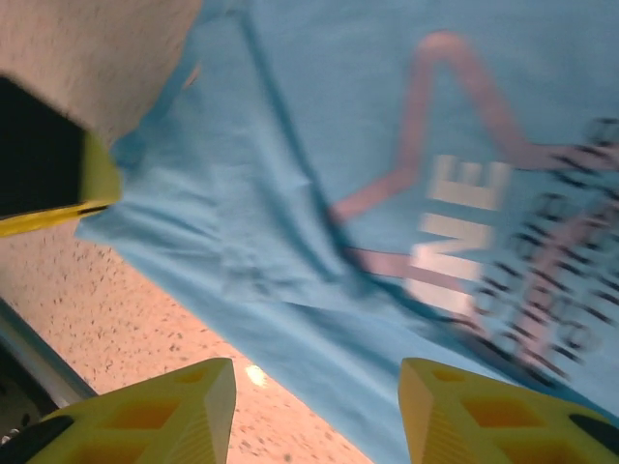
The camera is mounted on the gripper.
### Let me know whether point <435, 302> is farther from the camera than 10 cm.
Yes.

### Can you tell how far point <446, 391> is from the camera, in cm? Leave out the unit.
7.1

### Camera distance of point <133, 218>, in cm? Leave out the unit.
25.9

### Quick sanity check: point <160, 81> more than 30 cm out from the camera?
No.

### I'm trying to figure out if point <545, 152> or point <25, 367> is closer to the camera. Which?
point <545, 152>

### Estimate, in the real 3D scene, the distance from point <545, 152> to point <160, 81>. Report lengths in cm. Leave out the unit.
23.4

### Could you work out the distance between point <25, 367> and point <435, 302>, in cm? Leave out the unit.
31.4

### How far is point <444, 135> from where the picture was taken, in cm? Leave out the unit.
19.4

